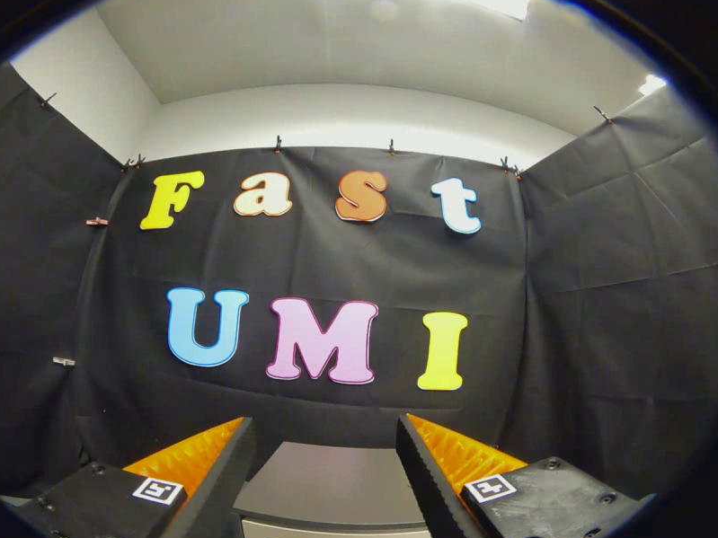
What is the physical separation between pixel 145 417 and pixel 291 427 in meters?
0.620

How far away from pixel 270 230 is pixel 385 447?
3.280 feet

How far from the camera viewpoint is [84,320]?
87.3cm

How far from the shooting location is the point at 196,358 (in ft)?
2.925

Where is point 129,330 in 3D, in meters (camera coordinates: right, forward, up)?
(-0.930, 0.909, -0.263)

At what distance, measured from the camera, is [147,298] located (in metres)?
0.963

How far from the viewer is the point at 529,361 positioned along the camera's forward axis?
87.9cm

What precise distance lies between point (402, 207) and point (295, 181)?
0.458m

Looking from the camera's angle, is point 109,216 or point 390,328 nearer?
point 390,328

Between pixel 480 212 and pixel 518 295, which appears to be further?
pixel 480 212

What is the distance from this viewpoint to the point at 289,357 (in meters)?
0.917

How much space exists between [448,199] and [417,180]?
0.546 ft

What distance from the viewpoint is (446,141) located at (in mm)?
1824

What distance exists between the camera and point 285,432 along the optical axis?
816 mm

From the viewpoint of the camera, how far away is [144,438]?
0.742m

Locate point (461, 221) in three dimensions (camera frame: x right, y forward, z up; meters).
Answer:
(0.404, 1.100, 0.220)

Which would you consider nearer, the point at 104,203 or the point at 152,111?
the point at 104,203

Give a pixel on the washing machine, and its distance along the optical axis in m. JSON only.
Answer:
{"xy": [331, 491], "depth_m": 0.327}
